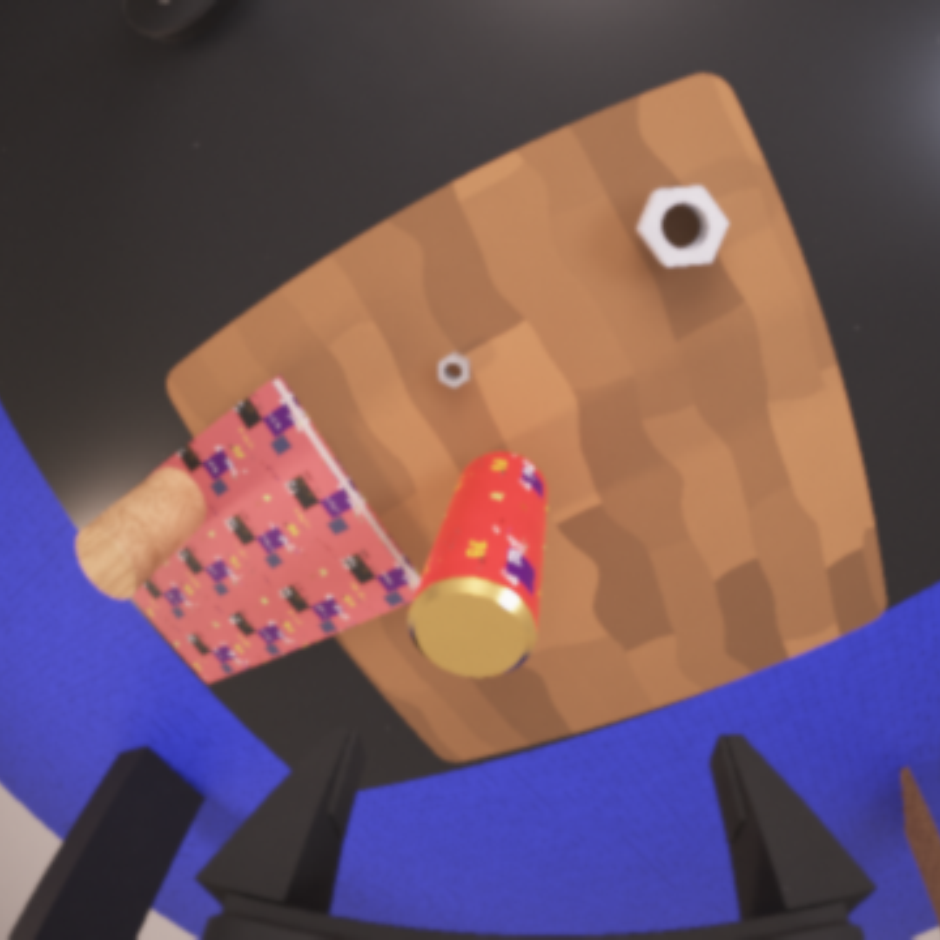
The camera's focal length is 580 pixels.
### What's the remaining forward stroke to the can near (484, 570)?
4.2 inches

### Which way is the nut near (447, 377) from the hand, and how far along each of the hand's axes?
Left by 2.0 inches, then up by 0.6 inches, then forward by 8.9 inches

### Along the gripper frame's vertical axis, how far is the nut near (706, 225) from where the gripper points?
Up by 3.9 inches

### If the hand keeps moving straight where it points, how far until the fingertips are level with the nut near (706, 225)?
8.5 inches

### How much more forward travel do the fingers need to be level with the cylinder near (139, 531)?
6.3 inches

